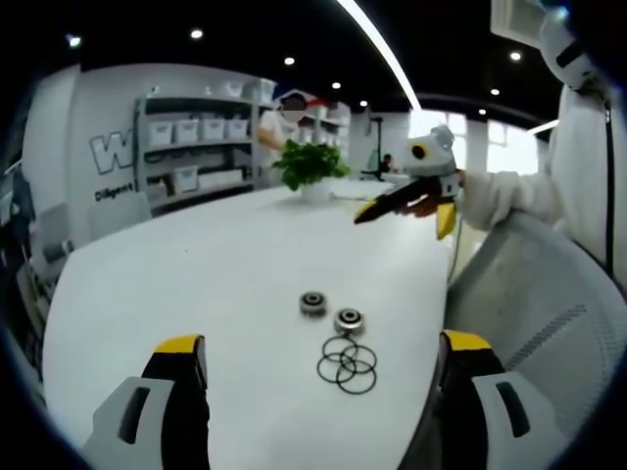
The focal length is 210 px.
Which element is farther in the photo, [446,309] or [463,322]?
[446,309]

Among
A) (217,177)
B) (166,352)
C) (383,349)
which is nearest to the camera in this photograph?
(166,352)

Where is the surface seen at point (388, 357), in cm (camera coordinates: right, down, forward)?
(8.3, 14.1, 21.3)

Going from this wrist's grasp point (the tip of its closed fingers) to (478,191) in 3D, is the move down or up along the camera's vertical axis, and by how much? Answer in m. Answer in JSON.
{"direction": "up", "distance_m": 0.141}

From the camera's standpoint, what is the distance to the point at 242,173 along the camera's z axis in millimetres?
2826

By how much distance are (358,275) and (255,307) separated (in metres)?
0.198

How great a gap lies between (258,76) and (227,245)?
347.7 centimetres

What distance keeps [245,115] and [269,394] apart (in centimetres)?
315.5

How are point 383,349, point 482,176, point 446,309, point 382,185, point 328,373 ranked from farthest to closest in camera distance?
point 382,185 > point 446,309 > point 482,176 > point 383,349 > point 328,373

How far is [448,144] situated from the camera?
241mm

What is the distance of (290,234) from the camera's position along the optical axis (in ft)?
1.952

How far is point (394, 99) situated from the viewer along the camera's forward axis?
4.279m

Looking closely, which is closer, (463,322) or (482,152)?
(463,322)

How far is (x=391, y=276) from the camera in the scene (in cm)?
38.4

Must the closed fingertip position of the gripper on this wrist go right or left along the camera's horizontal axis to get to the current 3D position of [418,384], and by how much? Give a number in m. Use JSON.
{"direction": "right", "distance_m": 0.106}

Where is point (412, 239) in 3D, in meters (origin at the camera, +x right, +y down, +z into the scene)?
(0.271, -0.004, 0.560)

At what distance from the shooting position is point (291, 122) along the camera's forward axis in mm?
1593

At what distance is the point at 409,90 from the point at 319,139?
212.6 cm

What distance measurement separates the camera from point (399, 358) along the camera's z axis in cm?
21.0

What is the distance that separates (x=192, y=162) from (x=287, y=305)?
276.1cm

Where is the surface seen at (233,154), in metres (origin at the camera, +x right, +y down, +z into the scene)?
(-1.263, -1.282, 2.717)

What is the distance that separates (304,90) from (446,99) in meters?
3.086

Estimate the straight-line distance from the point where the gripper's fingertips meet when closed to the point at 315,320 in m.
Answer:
0.172

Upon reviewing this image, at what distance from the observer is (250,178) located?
2.829 m

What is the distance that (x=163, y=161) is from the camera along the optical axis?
1881 mm

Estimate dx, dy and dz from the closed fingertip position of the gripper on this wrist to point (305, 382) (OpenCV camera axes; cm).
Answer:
(-1.8, 9.3, 7.0)

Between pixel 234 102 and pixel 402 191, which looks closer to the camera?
pixel 402 191
